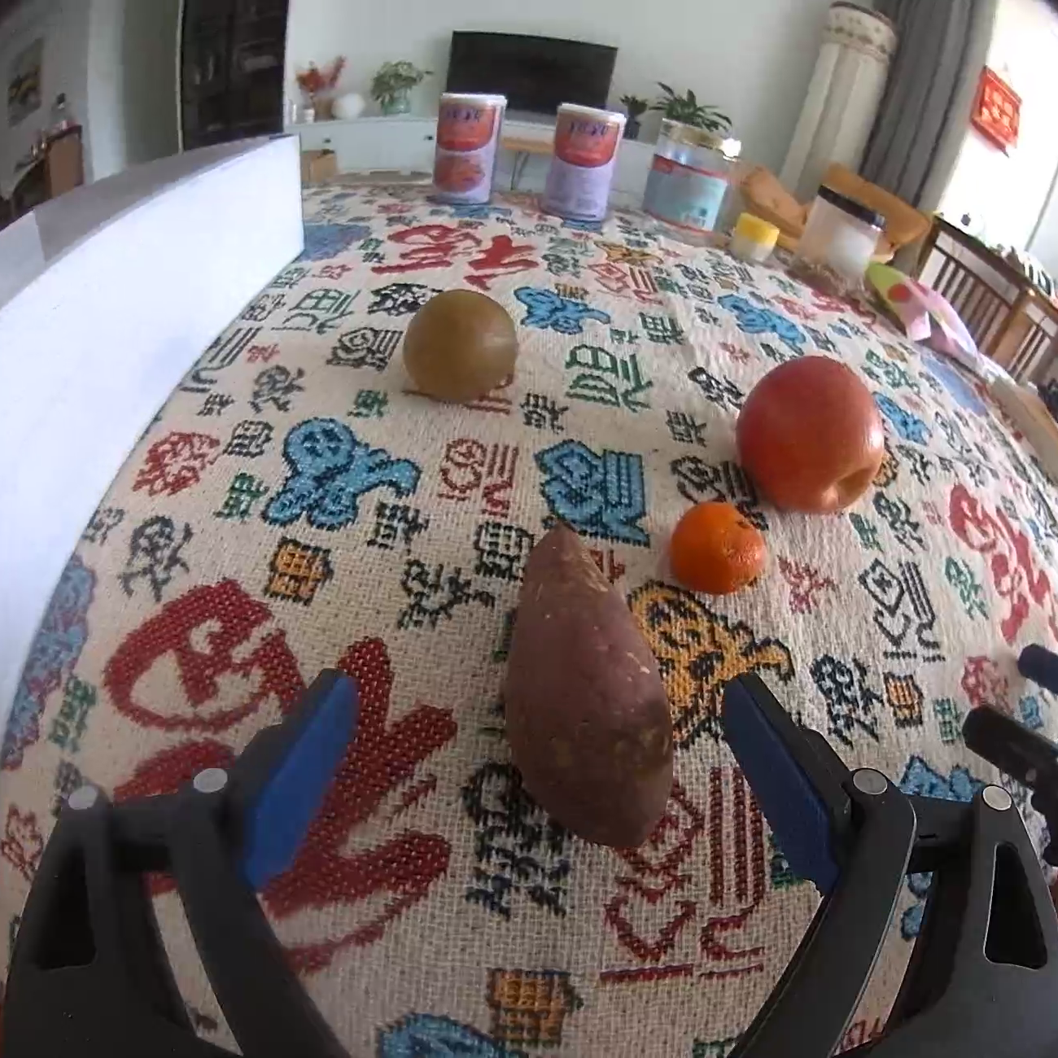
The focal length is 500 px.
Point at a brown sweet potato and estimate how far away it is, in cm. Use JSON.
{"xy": [590, 736], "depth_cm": 10.4}
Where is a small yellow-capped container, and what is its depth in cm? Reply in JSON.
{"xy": [753, 244], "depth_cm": 42.3}
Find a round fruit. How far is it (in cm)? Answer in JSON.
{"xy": [811, 442], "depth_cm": 16.6}
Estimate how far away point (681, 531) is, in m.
0.162
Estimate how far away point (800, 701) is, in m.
0.146
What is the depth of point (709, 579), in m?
0.156
